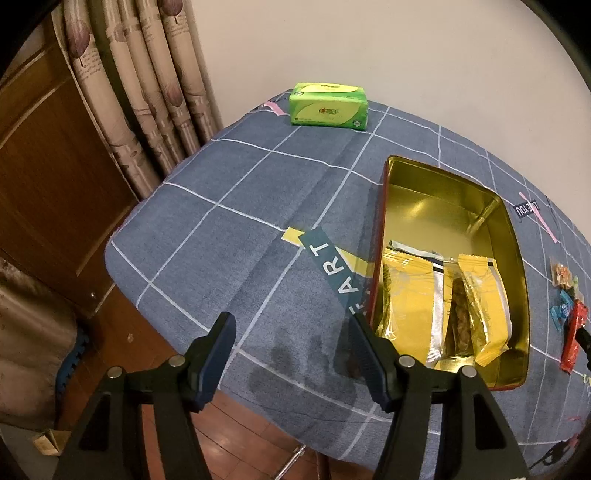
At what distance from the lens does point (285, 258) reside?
0.726ft

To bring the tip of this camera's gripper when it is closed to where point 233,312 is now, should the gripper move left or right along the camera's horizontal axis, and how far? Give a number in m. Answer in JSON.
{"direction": "left", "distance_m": 0.051}

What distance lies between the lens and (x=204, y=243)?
23.8 cm

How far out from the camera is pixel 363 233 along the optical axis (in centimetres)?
23.2

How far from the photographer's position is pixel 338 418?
0.145m

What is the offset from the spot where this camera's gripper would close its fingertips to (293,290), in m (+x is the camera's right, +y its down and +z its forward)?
(0.002, -0.002, 0.072)

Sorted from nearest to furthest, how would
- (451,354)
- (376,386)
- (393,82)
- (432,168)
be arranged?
(376,386) < (451,354) < (432,168) < (393,82)

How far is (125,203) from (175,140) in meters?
0.296

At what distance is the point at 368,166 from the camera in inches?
11.33

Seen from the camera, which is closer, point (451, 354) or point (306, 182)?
point (451, 354)

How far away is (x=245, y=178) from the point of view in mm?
290

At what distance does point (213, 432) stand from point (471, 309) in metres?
0.751

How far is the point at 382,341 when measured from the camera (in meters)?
0.083

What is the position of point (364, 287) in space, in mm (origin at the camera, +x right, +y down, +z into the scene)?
(68, 31, 202)

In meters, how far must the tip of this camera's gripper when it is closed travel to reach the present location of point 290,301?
0.067

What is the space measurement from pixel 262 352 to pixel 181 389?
0.122 m

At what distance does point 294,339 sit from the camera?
7.11 inches

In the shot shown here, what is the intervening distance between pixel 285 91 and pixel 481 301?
2.150ft

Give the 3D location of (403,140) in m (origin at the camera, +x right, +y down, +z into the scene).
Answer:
(0.198, -0.201, 0.328)

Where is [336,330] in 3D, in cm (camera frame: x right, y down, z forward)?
(3.9, 6.4, 18.3)

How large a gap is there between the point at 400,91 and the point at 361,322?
0.528 m

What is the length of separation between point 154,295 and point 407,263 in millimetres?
250

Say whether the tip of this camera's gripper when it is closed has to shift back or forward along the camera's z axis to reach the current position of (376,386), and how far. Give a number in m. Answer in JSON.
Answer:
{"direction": "back", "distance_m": 0.063}

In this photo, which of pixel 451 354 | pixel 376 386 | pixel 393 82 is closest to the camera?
pixel 376 386

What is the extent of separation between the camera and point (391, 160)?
0.231 m

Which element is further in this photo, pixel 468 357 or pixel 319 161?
pixel 319 161
